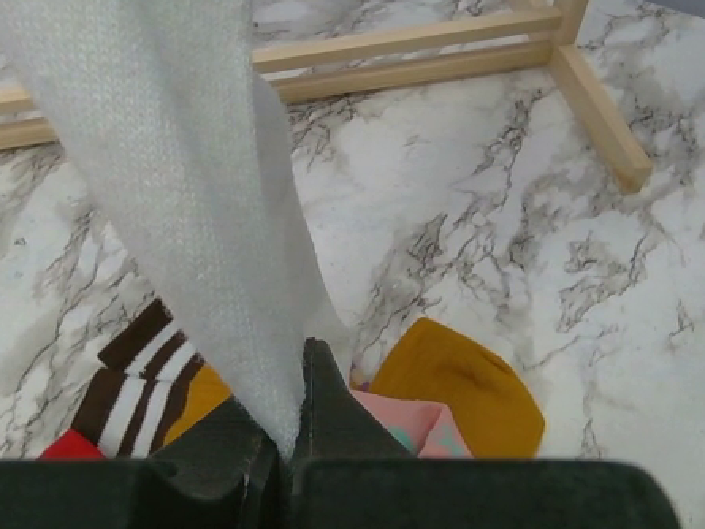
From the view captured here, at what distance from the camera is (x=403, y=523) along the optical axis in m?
0.031

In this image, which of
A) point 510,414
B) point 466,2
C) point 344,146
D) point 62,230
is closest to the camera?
point 510,414

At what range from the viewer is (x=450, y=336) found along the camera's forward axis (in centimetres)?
32.1

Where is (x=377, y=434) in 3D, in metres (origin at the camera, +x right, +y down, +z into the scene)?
(0.004, 0.024, 0.088)

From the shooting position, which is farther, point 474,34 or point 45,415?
point 474,34

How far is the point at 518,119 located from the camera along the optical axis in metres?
0.441

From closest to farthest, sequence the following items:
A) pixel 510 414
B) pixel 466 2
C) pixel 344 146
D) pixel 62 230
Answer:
pixel 510 414, pixel 62 230, pixel 344 146, pixel 466 2

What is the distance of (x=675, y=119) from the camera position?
442mm

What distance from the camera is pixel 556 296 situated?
0.357 metres

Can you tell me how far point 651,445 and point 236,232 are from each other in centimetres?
29.1

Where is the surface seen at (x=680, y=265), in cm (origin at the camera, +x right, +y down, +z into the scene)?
(19.2, 0.1, 37.0)

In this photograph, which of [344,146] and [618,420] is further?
[344,146]

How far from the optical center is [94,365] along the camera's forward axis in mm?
331

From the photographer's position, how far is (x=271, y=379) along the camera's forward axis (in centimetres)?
9.3

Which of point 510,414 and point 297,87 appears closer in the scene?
point 510,414

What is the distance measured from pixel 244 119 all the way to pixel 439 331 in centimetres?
25.1

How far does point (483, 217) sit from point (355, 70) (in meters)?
0.145

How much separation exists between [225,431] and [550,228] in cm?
33.1

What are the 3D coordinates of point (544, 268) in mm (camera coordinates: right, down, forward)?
(112, 2, 368)

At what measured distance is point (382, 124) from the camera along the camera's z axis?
439 mm

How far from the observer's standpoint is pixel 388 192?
402 mm

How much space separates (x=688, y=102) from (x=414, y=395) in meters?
0.314

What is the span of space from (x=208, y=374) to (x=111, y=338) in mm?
73
